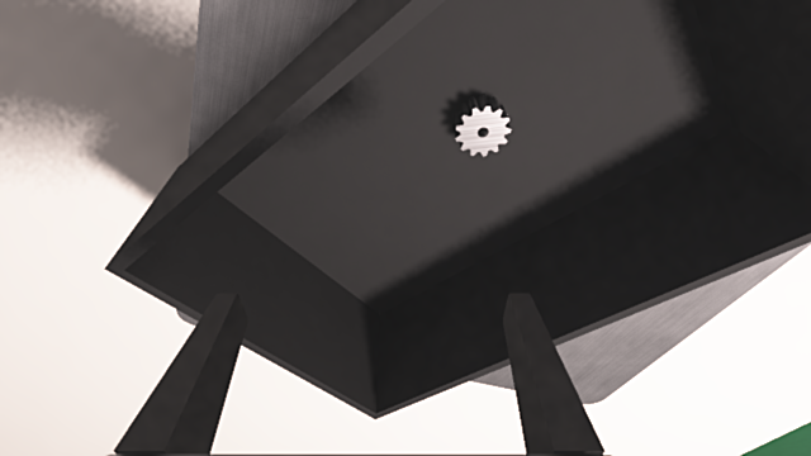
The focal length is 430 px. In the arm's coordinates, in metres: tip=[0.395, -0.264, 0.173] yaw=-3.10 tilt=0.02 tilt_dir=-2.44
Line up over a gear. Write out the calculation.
Gear: at (478, 118)
Where the gripper would land: (383, 126)
Error right in the picture ≈ 0.047 m
Error up in the picture ≈ 0.012 m
Picture right, in the arm's axes = (cos(yaw), sin(yaw)) = (cos(-3.10), sin(-3.10)) = (-0.999, -0.042)
Picture up, in the arm's axes = (-sin(yaw), cos(yaw)) = (0.042, -0.999)
Move = error right × picture right + error up × picture up = 0.047 × (-0.999, -0.042) + 0.012 × (0.042, -0.999) = (-0.046, -0.014) m
Goal = tip + move = (0.395, -0.264) + (-0.046, -0.014) = (0.349, -0.278) m
Length of the move = √((-0.046)² + (-0.014)²) = 0.048 m
Lined up to begin with (within 0.02 m)? 0.048 ≥ 0.02, so no
